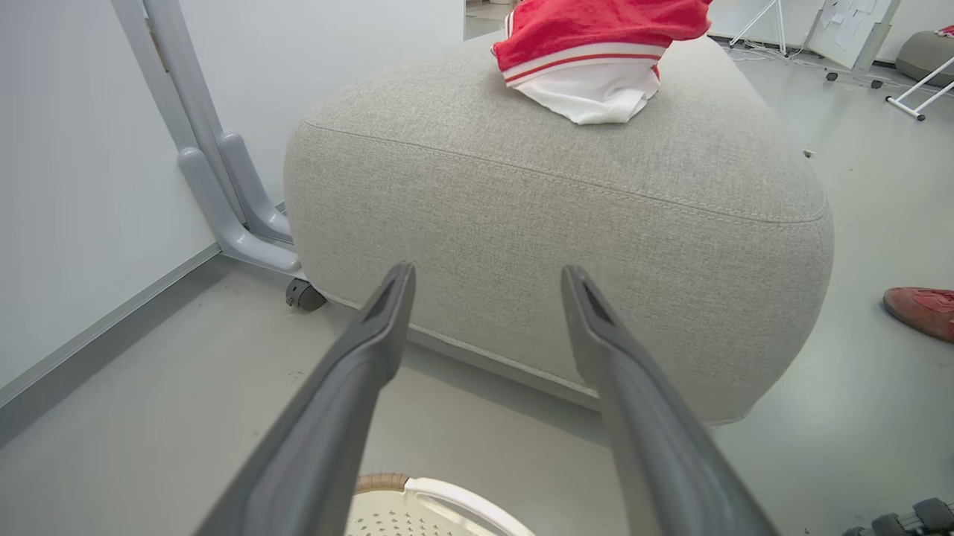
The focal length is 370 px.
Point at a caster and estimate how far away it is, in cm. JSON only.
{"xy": [302, 296], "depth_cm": 55.4}
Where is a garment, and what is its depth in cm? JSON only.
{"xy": [581, 49], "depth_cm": 31.6}
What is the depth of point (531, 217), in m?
0.297
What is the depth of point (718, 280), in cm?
26.6
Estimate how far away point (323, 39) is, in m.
0.675
